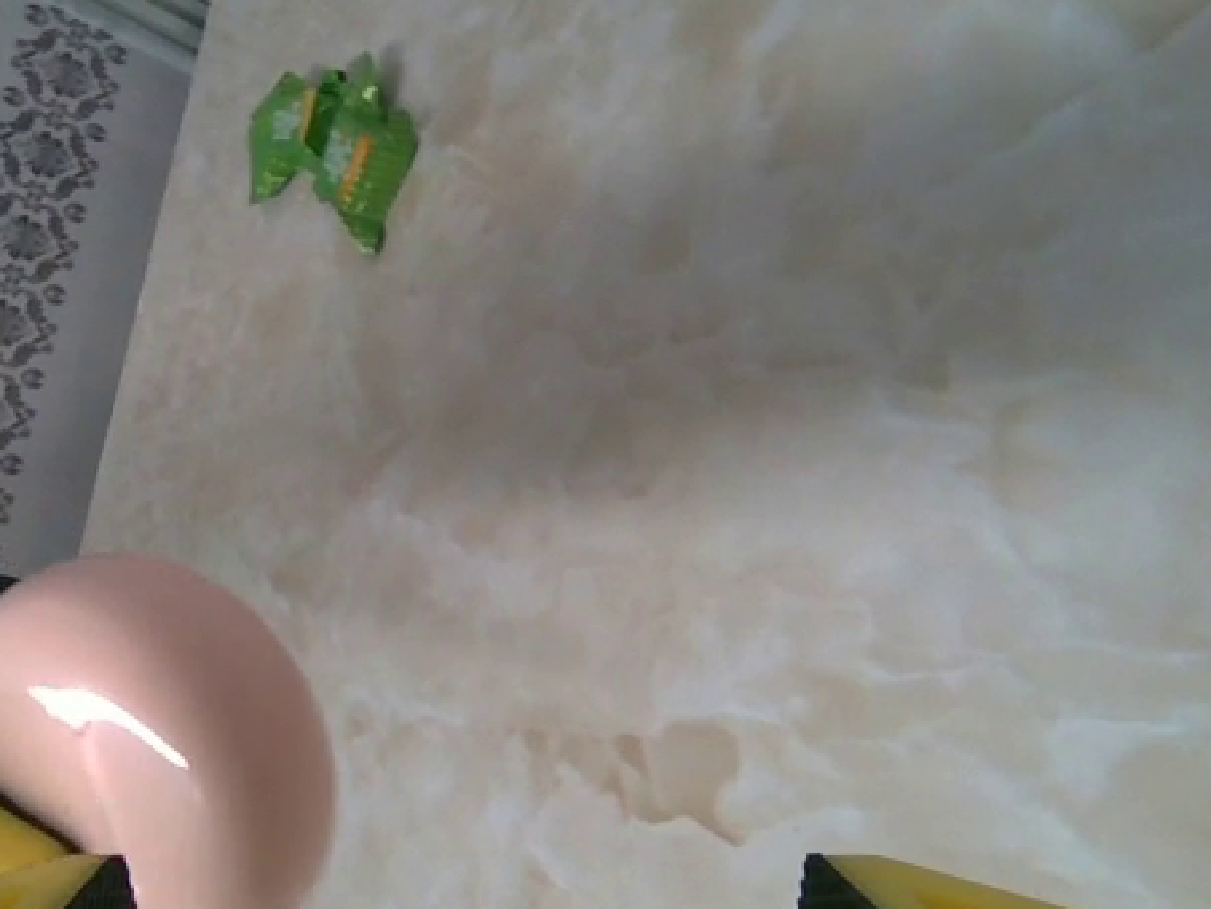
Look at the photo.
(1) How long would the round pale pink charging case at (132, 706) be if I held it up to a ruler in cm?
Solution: roughly 4.7 centimetres
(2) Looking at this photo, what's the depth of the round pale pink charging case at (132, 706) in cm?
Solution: roughly 10.6 centimetres
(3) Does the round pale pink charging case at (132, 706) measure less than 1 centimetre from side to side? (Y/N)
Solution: N
